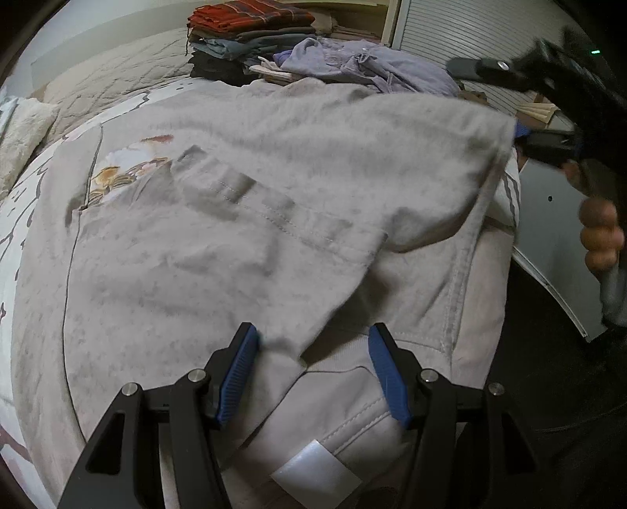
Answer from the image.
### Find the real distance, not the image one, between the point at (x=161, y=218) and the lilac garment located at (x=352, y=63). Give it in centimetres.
26.8 cm

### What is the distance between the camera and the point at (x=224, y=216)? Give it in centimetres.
14.8 cm

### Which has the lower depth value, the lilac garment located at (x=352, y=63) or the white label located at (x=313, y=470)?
the white label

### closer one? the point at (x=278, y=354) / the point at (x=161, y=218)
the point at (x=278, y=354)

